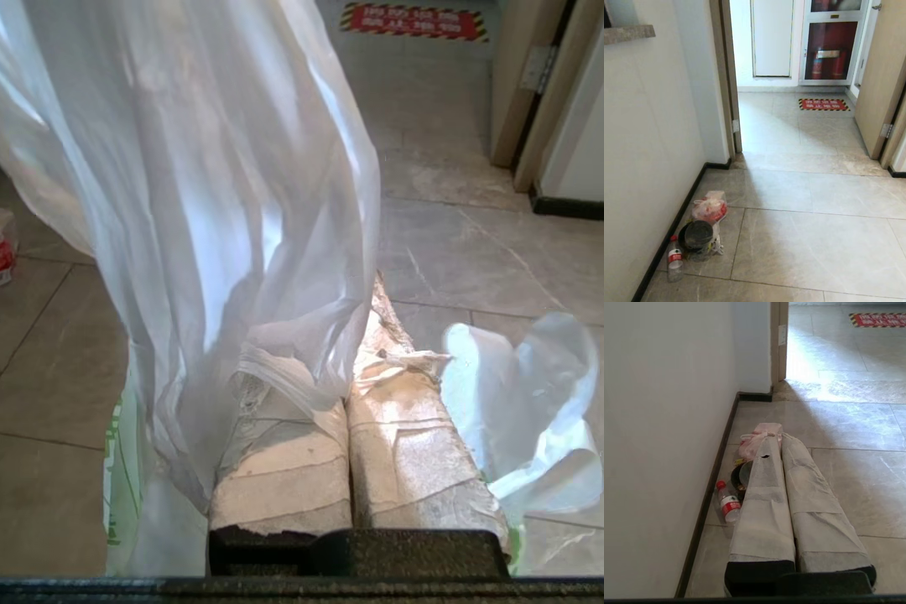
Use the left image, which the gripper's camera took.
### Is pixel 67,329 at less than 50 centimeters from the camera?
nope

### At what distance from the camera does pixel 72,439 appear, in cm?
Somewhere near 81.6 centimeters.

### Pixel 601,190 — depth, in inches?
49.2 inches or so.

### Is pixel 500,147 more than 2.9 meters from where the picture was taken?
nope

